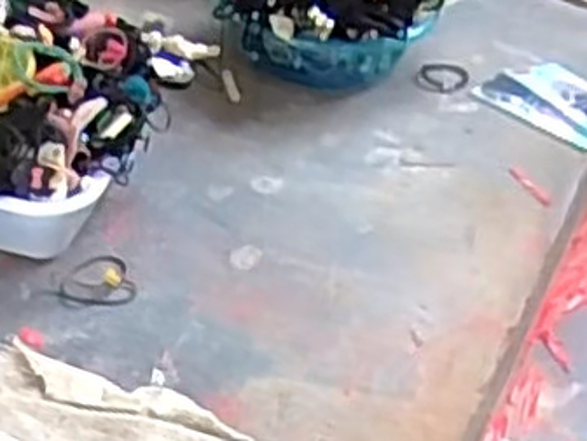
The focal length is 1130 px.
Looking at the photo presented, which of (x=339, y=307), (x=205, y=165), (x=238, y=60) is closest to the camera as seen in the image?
(x=339, y=307)

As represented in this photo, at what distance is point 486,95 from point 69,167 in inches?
20.11

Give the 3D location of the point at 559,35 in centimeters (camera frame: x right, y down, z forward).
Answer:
(29.5, -20.4, 130.2)

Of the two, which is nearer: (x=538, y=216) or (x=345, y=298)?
(x=345, y=298)

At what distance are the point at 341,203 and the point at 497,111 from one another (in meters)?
0.257

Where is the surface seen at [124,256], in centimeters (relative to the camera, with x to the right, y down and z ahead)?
(-13.6, 2.9, 90.5)

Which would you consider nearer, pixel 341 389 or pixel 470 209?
pixel 341 389

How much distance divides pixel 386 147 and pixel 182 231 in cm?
24.2

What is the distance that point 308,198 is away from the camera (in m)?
1.004

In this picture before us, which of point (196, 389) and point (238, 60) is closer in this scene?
point (196, 389)

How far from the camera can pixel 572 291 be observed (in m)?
1.263

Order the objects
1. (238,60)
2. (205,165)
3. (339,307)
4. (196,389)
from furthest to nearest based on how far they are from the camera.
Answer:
(238,60) > (205,165) > (339,307) > (196,389)

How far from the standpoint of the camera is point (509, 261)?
976mm

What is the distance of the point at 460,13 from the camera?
1.280m

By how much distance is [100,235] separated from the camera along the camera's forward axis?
0.918 m

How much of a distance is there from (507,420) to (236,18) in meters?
0.462

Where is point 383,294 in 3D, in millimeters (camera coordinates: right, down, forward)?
(72, 59, 911)

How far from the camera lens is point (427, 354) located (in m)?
0.857

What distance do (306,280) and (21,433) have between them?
27.5 centimetres

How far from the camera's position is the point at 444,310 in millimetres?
911

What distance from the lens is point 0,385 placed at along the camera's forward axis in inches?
30.38

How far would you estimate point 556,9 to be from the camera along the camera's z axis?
1356 millimetres

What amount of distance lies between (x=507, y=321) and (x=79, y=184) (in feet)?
1.158
